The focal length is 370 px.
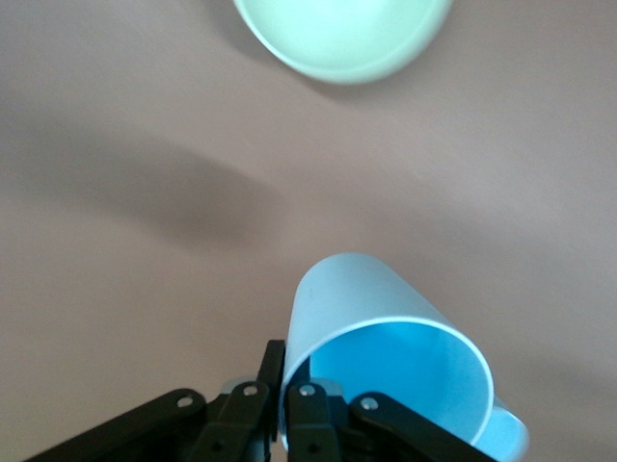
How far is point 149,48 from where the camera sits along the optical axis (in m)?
0.27

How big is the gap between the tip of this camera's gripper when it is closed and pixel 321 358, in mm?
24

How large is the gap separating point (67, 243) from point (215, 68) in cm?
18.9

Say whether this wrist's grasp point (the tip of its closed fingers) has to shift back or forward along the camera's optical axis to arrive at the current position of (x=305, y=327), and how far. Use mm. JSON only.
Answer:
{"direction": "back", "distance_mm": 28}

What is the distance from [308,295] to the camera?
0.16 metres

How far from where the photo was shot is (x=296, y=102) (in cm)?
28.9

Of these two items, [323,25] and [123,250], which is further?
[123,250]

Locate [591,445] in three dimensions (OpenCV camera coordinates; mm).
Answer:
(338, 254, 449)

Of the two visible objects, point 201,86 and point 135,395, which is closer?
point 201,86

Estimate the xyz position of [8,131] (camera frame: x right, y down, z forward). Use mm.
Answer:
(-226, -78, 277)

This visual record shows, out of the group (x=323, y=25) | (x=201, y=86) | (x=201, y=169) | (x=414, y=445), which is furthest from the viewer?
(x=201, y=169)

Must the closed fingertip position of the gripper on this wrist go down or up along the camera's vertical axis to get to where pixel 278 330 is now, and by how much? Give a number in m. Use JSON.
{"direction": "down", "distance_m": 0.029}

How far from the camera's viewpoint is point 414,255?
1.121 feet

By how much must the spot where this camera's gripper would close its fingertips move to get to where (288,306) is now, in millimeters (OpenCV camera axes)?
(-11, 4, 183)

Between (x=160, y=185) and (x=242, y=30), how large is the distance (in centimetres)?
13.4

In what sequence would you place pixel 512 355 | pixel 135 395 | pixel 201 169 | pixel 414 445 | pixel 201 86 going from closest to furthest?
pixel 414 445
pixel 201 86
pixel 201 169
pixel 135 395
pixel 512 355

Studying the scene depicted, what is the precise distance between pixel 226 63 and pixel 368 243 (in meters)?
0.19

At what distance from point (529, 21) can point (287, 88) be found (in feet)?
0.63

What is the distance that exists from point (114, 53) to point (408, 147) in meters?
0.23

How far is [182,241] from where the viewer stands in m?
0.32

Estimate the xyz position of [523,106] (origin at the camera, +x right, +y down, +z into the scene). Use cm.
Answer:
(17.5, -10.6, 30.5)

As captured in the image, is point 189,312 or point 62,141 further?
point 189,312

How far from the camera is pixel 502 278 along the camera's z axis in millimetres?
358

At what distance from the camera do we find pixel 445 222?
0.33m

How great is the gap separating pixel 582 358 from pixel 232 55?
460mm

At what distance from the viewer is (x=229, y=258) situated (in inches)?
12.85

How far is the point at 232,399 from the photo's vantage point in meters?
0.11
